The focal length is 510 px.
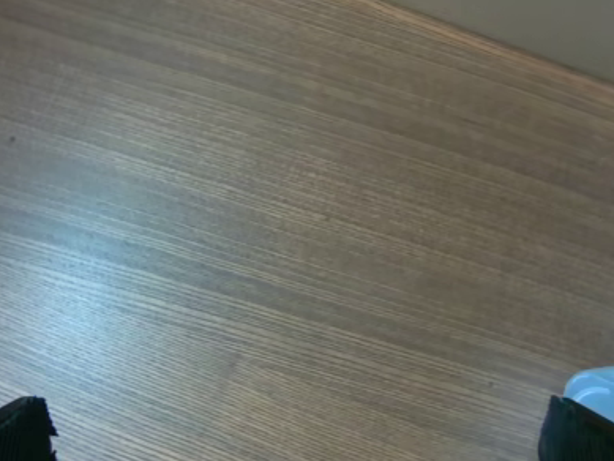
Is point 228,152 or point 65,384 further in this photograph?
point 228,152

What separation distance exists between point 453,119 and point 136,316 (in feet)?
0.838

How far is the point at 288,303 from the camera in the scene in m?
0.320

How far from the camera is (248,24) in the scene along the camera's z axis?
38.2 cm

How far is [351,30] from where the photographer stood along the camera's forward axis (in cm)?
38.8

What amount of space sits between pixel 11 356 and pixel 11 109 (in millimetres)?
166

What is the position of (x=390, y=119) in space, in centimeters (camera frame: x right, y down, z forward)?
(5.9, -7.9, 36.7)

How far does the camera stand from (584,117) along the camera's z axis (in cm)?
38.1

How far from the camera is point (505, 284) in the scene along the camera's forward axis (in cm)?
33.5

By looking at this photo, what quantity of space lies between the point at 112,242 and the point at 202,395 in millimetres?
111

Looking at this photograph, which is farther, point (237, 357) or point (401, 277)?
point (401, 277)

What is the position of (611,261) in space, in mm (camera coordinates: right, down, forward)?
(206, 21, 347)

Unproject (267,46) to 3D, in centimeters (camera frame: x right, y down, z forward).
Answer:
(-2.9, -13.5, 37.8)

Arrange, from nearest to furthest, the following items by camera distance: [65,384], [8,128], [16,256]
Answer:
[65,384] < [16,256] < [8,128]

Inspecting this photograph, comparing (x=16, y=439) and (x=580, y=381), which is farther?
(x=580, y=381)

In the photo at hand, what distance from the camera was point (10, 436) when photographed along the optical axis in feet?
0.264

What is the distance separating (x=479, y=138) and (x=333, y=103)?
0.106 m

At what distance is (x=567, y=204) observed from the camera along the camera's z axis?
35.7 centimetres

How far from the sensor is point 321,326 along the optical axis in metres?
0.317

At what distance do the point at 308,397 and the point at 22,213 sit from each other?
0.702 ft

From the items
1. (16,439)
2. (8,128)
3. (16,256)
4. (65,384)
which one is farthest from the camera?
(8,128)

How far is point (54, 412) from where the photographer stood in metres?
0.289

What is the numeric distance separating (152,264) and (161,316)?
34 millimetres
